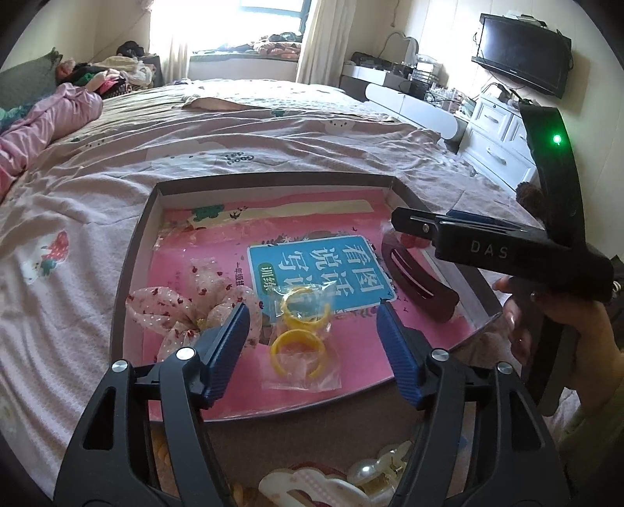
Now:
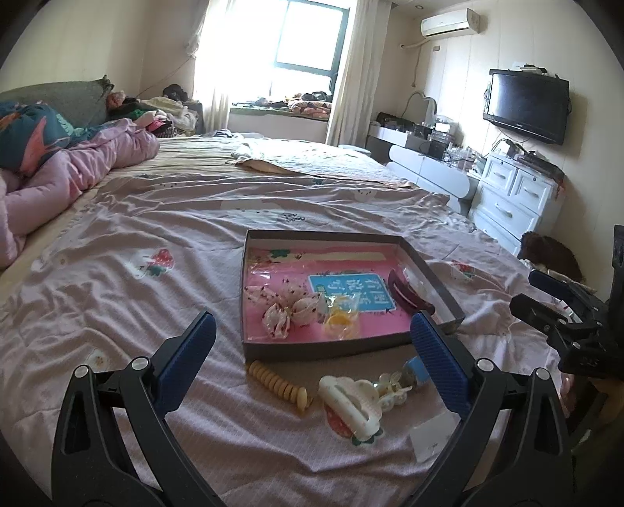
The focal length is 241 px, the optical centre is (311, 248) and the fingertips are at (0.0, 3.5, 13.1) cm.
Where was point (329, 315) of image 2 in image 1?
[278, 330]
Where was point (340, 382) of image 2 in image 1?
[299, 481]
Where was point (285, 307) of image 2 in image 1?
[196, 322]
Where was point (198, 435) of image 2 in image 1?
out of view
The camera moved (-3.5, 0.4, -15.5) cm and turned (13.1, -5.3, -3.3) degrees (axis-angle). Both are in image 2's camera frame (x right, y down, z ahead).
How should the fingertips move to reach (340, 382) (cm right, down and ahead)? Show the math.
In image 1: (299, 481)
Lens distortion: too large to triangulate
Depth by eye ≈ 20.5 cm
Right of the camera ≈ 2.8 cm
Down from the camera ≈ 12.9 cm
Offset = (right, down, depth) - fingertips = (2.8, 12.9, 20.5) - (0.0, 3.5, 13.1) = (2.8, 9.4, 7.4) cm
Would closing now pinch that exact spot? no
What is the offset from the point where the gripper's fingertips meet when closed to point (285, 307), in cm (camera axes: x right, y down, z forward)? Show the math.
In image 1: (196, 322)
Lens distortion: too large to triangulate
Depth by eye ≈ 28.2 cm
Right of the camera ≈ -3.1 cm
Down from the camera ≈ 7.1 cm
Offset = (right, down, depth) - fingertips = (-3.1, 7.1, 28.2) - (0.0, 3.5, 13.1) = (-3.1, 3.6, 15.1) cm
Would closing now pinch that exact spot? no
